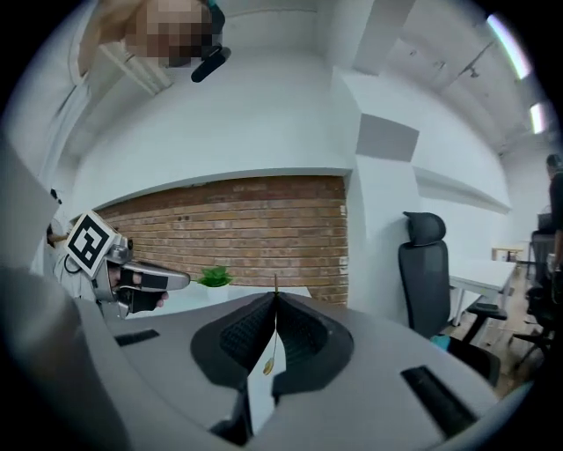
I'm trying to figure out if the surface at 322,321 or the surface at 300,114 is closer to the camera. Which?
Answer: The surface at 322,321 is in front.
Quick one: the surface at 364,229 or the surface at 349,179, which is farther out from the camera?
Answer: It's the surface at 349,179.
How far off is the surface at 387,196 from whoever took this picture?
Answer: I'd say 557 mm.
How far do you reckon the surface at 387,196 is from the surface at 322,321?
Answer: 742 mm
